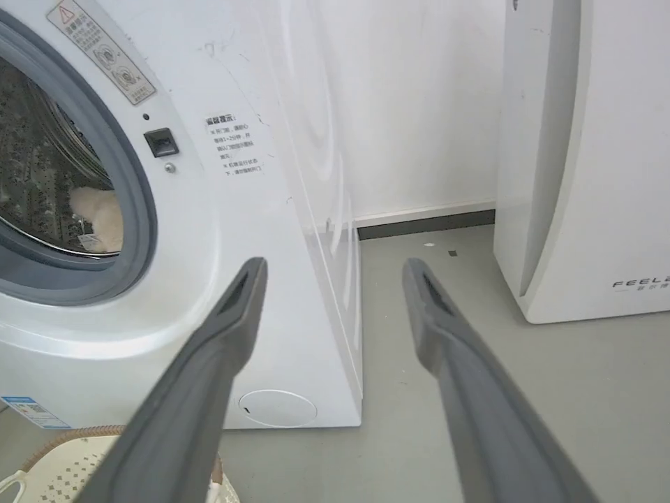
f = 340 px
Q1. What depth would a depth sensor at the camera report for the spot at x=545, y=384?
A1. about 53.9 centimetres

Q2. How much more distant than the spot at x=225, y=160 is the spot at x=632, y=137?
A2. about 11.6 centimetres

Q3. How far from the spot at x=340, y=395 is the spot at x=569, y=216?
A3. about 38.8 centimetres

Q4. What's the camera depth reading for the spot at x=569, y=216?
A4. about 45.4 centimetres

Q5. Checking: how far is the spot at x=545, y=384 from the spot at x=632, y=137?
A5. about 37.3 centimetres

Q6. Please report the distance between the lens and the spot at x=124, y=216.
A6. about 32.3 centimetres

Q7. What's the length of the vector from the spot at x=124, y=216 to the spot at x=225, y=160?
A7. about 13.6 centimetres

